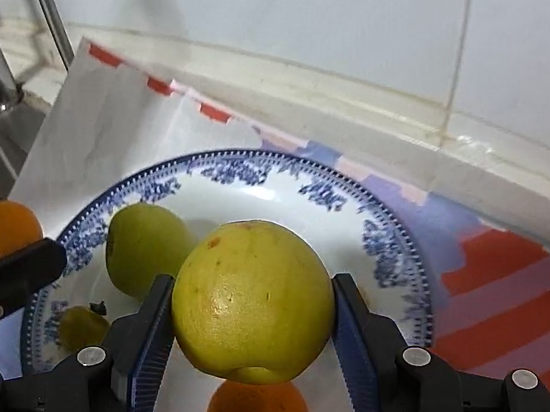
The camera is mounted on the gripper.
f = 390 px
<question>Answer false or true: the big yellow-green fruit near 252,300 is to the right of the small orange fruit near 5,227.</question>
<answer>true</answer>
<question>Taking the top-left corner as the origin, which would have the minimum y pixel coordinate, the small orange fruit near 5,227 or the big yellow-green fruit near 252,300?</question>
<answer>the small orange fruit</answer>
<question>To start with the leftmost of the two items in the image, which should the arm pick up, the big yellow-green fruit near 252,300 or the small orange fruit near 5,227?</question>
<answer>the small orange fruit</answer>
